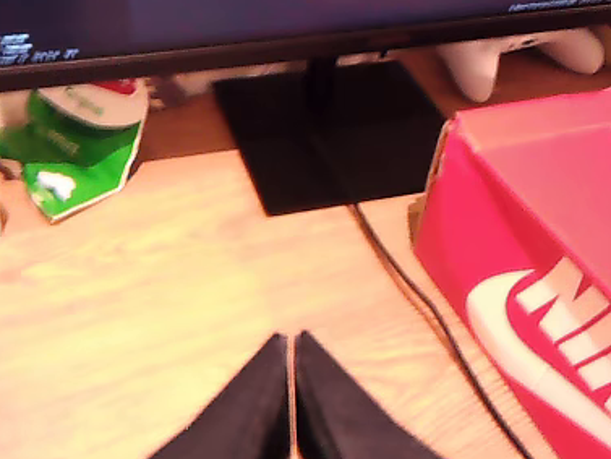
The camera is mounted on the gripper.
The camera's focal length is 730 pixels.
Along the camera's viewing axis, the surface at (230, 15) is 46.8 centimeters out.
